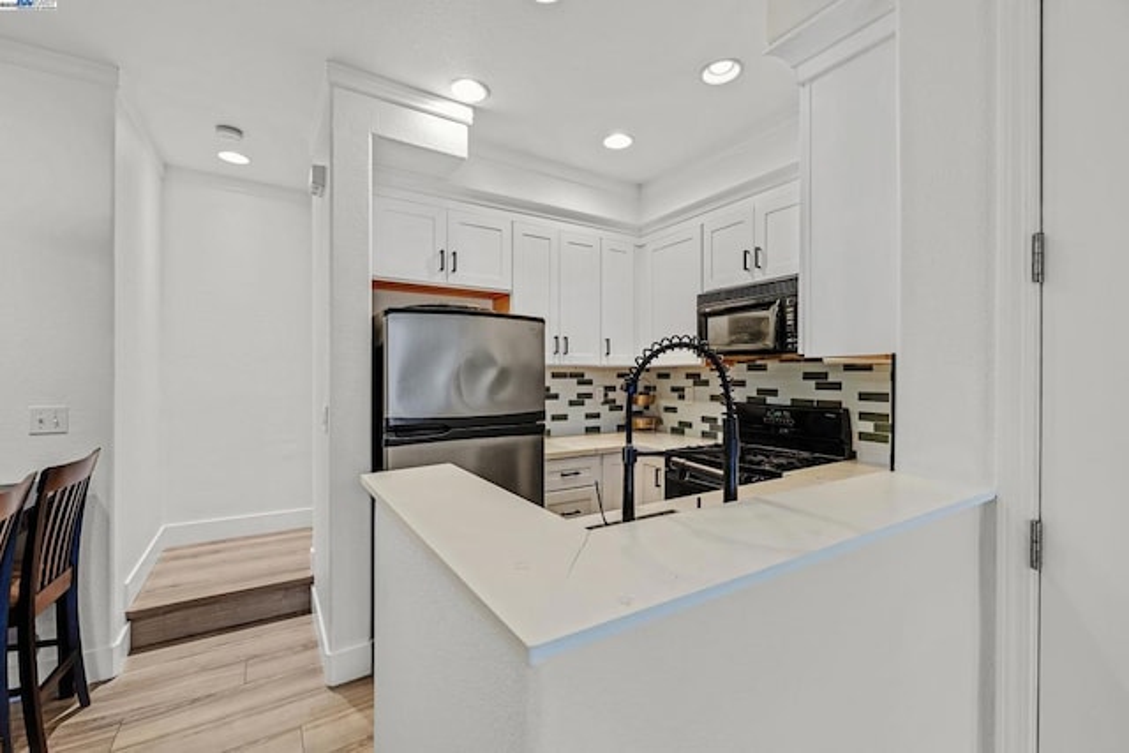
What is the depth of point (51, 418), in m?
2.023
